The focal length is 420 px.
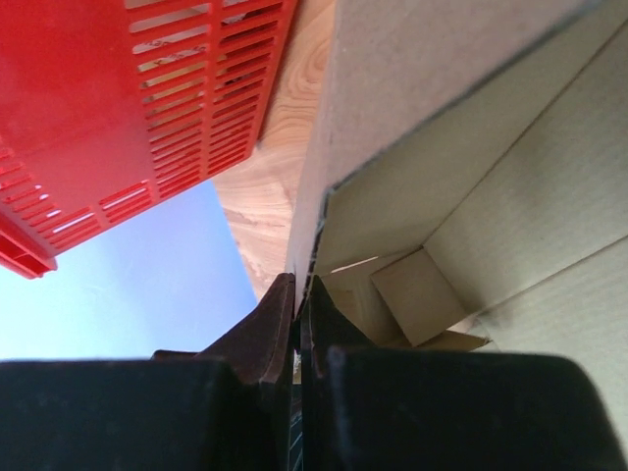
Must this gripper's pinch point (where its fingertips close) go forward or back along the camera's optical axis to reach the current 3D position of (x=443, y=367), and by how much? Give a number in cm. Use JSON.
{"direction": "back", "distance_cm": 11.5}

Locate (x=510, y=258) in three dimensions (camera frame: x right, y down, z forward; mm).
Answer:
(90, 11, 197)

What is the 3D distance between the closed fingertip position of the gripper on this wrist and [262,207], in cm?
36.2

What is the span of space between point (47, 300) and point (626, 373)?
0.742m

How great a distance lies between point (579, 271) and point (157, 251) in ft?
2.194

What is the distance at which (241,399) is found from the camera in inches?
1.71

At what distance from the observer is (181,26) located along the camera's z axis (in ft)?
0.687

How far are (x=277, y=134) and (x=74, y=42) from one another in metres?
0.213

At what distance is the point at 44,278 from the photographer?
655mm

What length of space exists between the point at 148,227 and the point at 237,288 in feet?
0.646

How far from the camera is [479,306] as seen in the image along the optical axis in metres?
0.229

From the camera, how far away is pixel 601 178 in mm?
147

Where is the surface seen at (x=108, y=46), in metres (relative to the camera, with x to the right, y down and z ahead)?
(-0.098, -0.090, 0.194)

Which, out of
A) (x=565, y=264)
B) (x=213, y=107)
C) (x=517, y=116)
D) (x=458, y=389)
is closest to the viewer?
(x=458, y=389)

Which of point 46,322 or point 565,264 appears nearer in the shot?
point 565,264

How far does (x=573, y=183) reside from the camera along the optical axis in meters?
0.156

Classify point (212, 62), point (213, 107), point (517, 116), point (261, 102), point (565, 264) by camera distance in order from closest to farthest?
point (517, 116), point (565, 264), point (212, 62), point (213, 107), point (261, 102)

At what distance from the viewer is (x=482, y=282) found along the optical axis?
0.721 feet

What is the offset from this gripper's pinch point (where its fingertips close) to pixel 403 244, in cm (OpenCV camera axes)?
(5.8, -1.2, 7.2)

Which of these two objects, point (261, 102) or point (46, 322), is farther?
point (46, 322)

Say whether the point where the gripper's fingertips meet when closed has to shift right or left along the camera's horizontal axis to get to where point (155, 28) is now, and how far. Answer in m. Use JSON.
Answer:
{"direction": "left", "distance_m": 0.066}

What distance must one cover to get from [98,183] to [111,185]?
0.013 meters

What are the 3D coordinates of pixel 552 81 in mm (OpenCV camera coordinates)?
(76, -49, 136)

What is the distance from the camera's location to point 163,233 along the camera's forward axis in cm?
72.2

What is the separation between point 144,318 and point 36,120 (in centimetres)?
57.4

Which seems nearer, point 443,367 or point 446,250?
point 443,367

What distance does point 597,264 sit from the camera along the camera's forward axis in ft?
0.527
